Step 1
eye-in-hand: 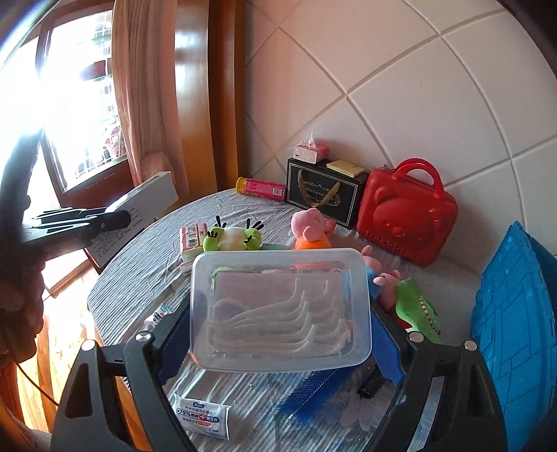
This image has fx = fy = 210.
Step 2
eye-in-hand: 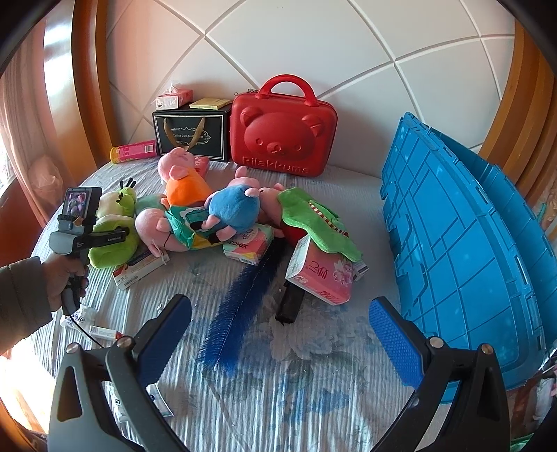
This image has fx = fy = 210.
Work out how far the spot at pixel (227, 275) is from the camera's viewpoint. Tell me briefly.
It's 41.9 cm away.
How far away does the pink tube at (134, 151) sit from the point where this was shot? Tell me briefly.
Roughly 62.0 cm from the viewpoint.
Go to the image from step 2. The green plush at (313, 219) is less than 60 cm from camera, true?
Yes
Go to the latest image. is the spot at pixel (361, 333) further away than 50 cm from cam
No
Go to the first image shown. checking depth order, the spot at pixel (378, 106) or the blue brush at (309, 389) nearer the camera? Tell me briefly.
The blue brush at (309, 389) is nearer.
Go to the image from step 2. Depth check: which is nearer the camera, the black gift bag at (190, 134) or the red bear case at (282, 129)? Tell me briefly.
The red bear case is in front.
